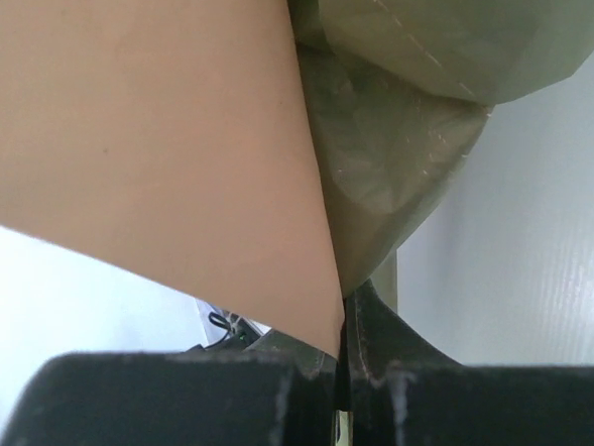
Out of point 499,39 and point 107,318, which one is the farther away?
Point 107,318
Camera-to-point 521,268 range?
Around 8.4 inches
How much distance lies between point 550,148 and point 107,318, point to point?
Around 34.0 inches
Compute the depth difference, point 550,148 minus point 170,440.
Around 5.8 inches
